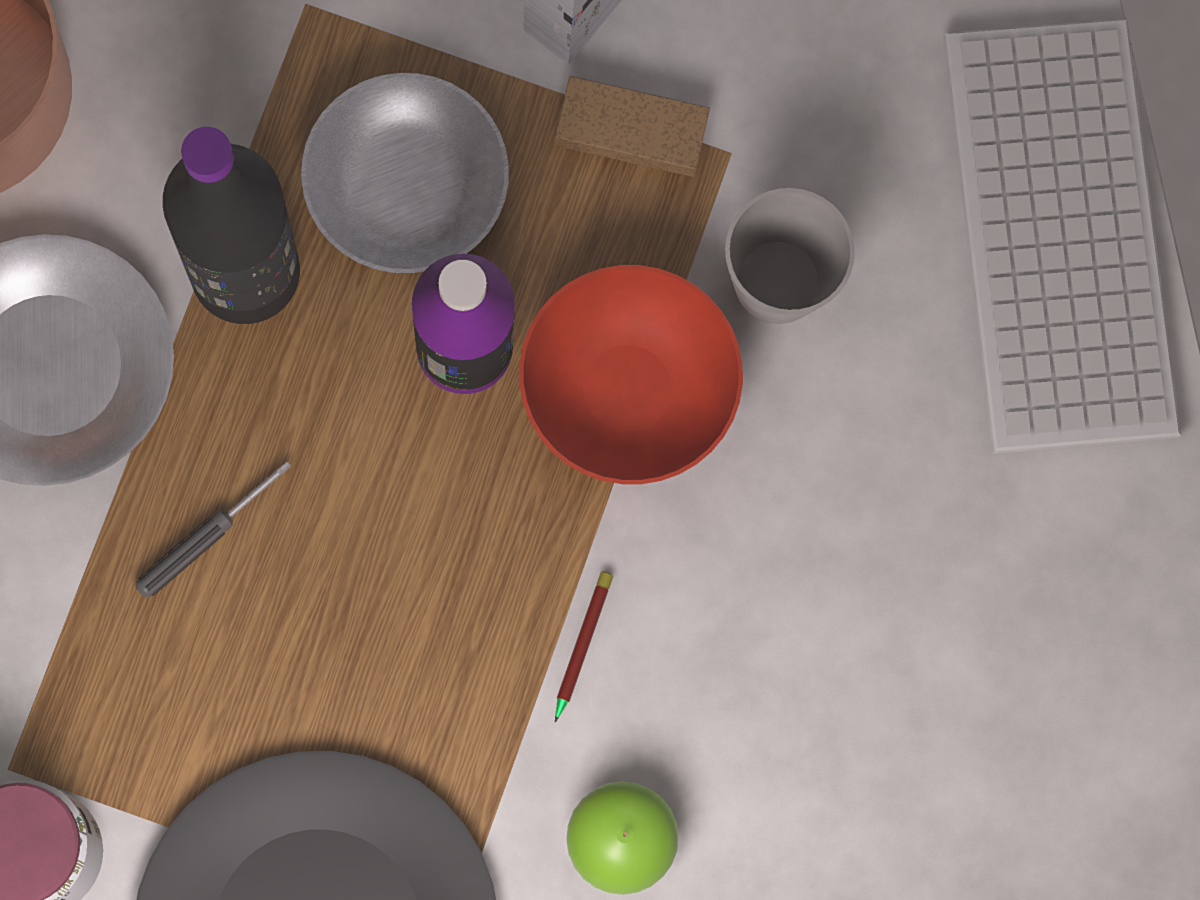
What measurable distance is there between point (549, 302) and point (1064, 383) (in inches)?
14.18

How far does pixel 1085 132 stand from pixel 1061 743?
427 millimetres

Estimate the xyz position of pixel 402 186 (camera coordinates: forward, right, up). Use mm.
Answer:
(2149, -137, 183)

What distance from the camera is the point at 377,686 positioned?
2090 millimetres

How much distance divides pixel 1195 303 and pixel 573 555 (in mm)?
1039

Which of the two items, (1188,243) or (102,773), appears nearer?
(102,773)

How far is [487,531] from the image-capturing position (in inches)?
83.13

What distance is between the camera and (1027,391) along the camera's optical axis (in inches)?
83.83

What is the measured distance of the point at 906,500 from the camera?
212.7 cm

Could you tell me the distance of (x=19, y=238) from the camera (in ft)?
6.933

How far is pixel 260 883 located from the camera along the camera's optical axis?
6.756 feet

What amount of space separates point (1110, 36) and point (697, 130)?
301 millimetres

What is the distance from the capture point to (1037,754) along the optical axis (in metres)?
2.098

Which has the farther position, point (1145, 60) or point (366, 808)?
point (1145, 60)

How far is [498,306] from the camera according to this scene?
198.7 cm

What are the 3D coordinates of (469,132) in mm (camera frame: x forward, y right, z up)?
(2147, -91, 221)

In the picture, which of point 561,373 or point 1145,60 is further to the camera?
point 1145,60
